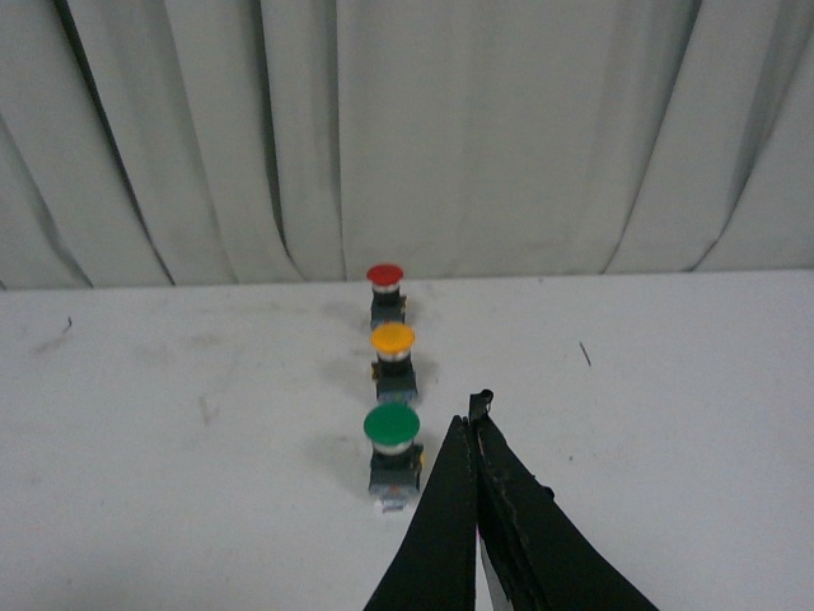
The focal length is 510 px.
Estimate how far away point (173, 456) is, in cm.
41.8
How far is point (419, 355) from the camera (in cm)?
52.2
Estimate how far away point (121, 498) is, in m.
0.385
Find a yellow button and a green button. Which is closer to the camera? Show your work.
Yellow button: pixel (391, 337), depth ≈ 42.0 cm
Green button: pixel (391, 425), depth ≈ 33.4 cm
Compare the depths: 33.4 < 42.0
Answer: green button
